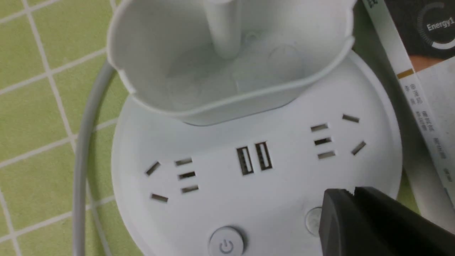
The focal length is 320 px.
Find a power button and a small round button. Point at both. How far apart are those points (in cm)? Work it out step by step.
Power button: pixel (226, 245), depth ≈ 14.4 cm
Small round button: pixel (312, 221), depth ≈ 14.5 cm
Gap in the image plane ≈ 4.0 cm
Depth gap = 14.5 - 14.4 = 0.1 cm
Total distance = √(gap in the image plane² + depth gap²) = √(4.0² + 0.1²) = 4.0 cm
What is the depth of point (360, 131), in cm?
14.8
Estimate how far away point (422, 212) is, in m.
0.172
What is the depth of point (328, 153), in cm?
14.7
